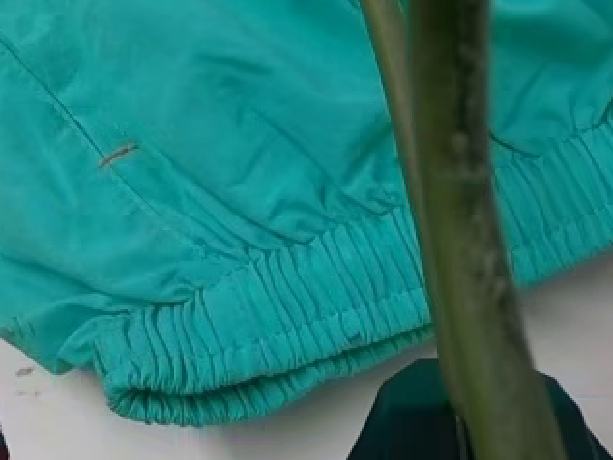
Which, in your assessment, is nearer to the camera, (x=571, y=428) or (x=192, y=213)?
(x=571, y=428)

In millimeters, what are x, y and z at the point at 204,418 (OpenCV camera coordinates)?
(-21, 38, 153)

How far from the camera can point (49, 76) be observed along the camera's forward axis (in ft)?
0.57

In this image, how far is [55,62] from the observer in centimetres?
17.5

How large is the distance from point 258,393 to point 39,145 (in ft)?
0.24

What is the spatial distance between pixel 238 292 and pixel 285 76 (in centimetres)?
4.5

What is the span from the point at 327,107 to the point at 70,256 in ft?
0.20

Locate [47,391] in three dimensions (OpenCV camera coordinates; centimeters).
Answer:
(-6.1, 3.8, 18.3)

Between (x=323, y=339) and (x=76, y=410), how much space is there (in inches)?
2.74

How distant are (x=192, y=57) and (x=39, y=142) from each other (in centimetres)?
3.9

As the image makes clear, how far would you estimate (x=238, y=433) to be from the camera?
169 mm

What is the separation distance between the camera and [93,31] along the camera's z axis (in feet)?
0.56

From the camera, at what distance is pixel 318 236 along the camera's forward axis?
152 mm

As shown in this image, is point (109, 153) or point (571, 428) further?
point (109, 153)

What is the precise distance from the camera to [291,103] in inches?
6.18

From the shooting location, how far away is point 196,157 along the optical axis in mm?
161

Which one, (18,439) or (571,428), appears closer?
(571,428)

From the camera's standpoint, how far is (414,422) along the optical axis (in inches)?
2.70

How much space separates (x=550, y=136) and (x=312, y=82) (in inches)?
1.94

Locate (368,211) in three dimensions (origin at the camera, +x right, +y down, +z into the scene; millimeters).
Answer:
(12, -3, 152)

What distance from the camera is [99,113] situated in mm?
170
